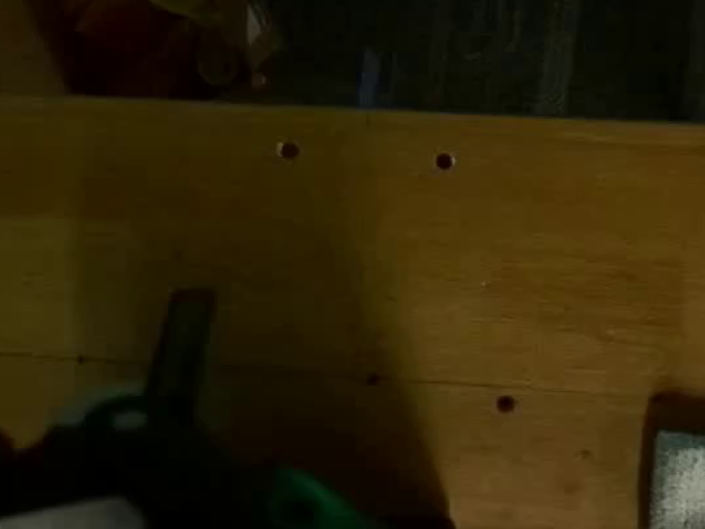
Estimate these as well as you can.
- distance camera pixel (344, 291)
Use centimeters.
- Estimated at 51 centimeters.
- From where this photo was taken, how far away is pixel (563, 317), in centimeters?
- It's 51 centimeters away.
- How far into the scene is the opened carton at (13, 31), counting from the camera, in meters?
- 1.15 meters from the camera.
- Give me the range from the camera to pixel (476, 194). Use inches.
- That's 20 inches.
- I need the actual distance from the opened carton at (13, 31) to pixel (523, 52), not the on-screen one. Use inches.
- It's about 28 inches.
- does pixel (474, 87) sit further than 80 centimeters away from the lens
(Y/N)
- Y
